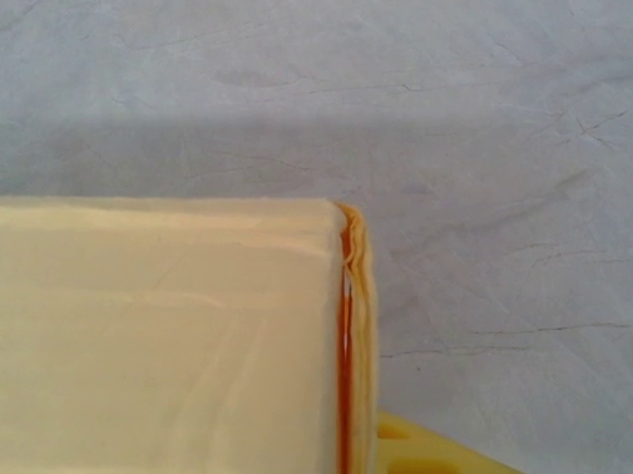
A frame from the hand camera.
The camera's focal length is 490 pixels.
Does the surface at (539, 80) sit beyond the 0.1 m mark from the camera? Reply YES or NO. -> YES
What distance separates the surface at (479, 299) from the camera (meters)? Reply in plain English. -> 0.200 m, roughly.
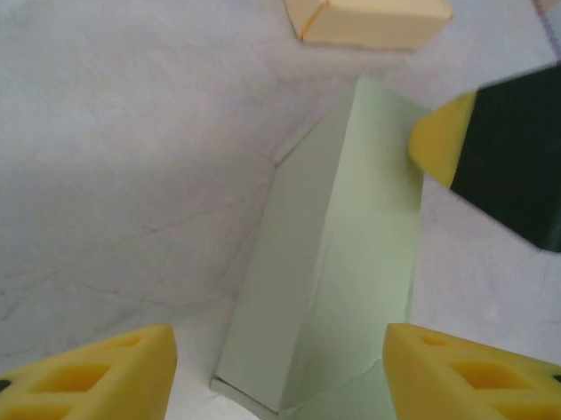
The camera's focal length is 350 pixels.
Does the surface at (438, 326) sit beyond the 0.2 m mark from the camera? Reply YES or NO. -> YES
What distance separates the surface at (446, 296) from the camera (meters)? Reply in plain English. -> 0.281 m, roughly.
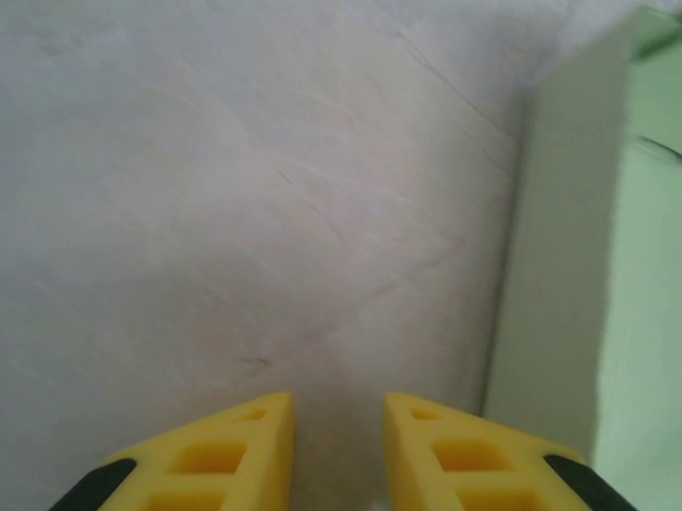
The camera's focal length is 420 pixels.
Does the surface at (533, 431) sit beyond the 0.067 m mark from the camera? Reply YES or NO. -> YES
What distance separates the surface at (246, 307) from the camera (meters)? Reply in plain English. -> 0.094 m, roughly.
